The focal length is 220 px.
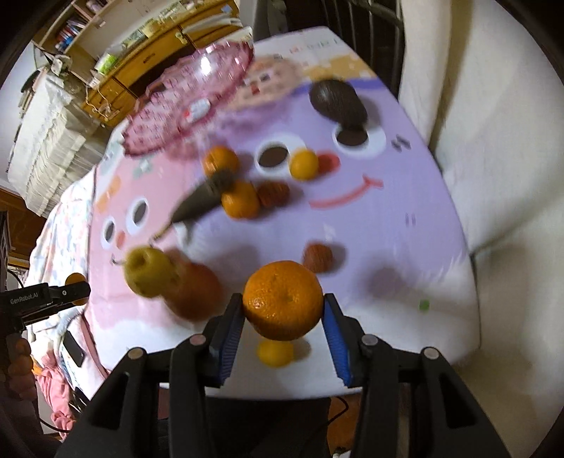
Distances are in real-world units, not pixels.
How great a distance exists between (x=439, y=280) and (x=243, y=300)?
19.1cm

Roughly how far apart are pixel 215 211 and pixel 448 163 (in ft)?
0.954

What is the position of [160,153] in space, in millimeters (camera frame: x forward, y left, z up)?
(325, 225, 163)

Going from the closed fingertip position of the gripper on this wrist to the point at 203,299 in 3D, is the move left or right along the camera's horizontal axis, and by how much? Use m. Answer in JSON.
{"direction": "left", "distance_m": 0.079}

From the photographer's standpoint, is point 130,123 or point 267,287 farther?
point 130,123

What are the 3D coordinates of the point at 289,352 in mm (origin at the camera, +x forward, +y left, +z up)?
(186, -7, -105)

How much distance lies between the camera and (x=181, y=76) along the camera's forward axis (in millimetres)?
311

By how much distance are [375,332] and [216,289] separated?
16.6 centimetres

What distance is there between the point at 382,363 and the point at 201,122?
11.75 inches

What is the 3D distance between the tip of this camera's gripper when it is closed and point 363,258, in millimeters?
110

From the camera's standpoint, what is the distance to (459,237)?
0.175 m

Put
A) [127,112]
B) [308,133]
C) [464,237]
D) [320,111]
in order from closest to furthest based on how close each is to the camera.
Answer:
[464,237]
[320,111]
[308,133]
[127,112]

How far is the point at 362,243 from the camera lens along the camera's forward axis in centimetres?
20.5

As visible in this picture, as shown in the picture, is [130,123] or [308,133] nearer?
[308,133]

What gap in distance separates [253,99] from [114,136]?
48.4cm

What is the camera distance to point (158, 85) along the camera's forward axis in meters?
0.305

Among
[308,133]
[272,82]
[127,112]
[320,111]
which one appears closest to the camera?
[320,111]

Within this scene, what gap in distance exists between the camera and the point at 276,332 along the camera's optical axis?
0.344ft

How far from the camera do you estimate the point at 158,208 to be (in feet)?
0.969

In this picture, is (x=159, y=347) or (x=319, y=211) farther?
(x=159, y=347)

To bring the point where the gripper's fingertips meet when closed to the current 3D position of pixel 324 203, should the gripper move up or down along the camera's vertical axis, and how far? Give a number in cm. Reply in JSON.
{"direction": "up", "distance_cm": 7.8}

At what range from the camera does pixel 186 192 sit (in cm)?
28.3

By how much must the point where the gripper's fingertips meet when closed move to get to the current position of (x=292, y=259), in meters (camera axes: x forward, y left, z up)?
(0.093, -0.008, 0.019)

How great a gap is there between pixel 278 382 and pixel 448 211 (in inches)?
10.40

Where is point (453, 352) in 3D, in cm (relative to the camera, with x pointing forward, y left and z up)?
(15.3, -18.2, -11.7)

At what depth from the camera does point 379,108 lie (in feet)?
0.746

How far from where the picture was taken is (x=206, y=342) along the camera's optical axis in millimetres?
73
